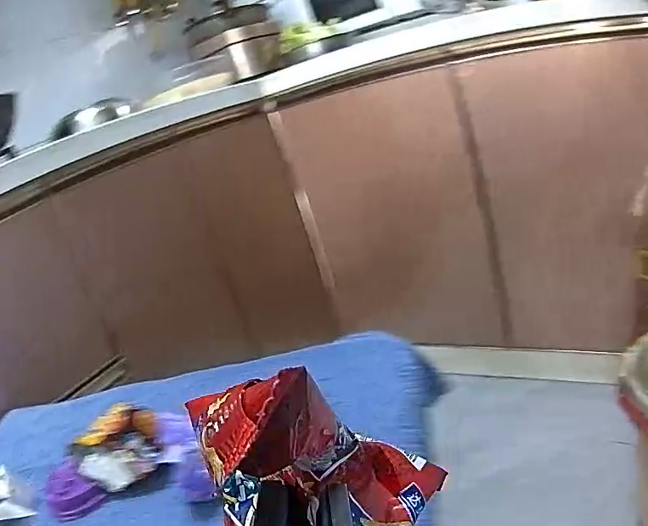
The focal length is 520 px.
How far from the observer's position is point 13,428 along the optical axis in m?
0.593

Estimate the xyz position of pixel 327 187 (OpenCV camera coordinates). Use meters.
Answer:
(0.009, -0.177, 1.225)

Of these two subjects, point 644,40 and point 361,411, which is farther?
point 644,40

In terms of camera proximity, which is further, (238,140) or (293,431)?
(238,140)

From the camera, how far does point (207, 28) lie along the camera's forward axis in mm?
1504

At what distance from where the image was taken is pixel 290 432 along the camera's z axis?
0.394 ft

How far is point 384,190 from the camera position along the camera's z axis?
1.147 meters

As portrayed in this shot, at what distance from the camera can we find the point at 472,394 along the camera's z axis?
1157 mm

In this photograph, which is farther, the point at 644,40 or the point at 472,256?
the point at 472,256

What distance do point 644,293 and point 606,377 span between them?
0.244m

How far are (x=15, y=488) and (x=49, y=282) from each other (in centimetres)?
43.6

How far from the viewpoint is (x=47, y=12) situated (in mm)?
1313

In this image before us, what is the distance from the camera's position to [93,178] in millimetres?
837

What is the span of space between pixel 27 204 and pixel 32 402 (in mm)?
313

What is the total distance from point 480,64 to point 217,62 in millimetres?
871

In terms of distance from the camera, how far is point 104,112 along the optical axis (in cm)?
112.5

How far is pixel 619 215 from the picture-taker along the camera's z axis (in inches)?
34.73

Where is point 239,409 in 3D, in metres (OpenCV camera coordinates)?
(-0.022, 0.037, 0.129)

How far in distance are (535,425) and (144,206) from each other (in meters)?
0.886

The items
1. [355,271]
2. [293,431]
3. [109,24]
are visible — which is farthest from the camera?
[109,24]

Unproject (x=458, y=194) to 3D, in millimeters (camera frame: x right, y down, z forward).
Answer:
(274, -147, 1055)

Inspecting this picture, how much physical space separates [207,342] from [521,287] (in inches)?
25.97

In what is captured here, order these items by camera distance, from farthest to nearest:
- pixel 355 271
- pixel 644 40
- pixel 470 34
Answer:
1. pixel 355 271
2. pixel 470 34
3. pixel 644 40
